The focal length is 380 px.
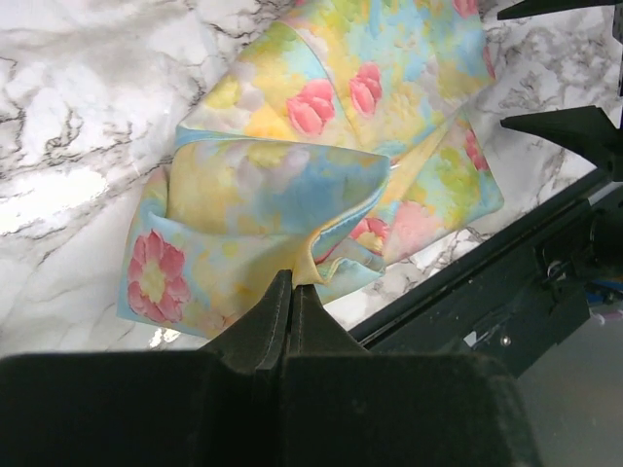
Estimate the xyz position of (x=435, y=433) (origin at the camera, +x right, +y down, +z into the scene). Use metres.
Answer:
(0.010, 0.015, 0.030)

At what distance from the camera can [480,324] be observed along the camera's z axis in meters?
0.369

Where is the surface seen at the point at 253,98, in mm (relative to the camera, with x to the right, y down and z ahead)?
(-36, -82, 223)

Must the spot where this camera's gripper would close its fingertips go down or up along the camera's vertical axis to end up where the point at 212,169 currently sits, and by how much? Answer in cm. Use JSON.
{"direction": "up", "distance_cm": 5.5}

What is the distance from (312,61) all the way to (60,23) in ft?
0.490

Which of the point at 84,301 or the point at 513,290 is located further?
the point at 513,290

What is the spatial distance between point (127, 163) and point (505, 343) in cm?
37.6

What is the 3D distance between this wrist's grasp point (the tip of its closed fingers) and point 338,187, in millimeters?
47

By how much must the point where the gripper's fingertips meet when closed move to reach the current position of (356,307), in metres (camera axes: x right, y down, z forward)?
(0.041, 0.038, 0.160)

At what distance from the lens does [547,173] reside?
0.409m

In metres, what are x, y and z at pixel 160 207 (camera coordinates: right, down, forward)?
(-0.087, -0.017, 0.215)

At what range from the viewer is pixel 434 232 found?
1.000 feet

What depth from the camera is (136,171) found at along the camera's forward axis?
240 millimetres

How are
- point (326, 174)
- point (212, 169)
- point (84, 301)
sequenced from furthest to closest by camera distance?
point (84, 301)
point (212, 169)
point (326, 174)

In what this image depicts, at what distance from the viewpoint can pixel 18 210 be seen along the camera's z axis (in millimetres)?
214

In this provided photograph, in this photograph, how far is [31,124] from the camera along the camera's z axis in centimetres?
21.6

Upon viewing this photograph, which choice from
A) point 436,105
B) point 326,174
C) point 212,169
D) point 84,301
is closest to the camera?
point 326,174

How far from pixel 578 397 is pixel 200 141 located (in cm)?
49.4

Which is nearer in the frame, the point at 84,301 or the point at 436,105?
the point at 84,301

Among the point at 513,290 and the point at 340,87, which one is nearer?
the point at 340,87

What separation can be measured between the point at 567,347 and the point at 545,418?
8.2cm

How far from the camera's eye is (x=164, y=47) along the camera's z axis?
0.805 ft

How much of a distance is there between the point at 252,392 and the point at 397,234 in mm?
251

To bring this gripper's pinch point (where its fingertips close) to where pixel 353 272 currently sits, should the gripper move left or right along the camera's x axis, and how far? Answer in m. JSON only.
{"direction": "right", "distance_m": 0.023}

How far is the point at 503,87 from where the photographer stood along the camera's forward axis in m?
0.378

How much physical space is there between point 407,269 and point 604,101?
1.143 feet

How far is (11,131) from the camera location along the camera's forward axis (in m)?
0.212
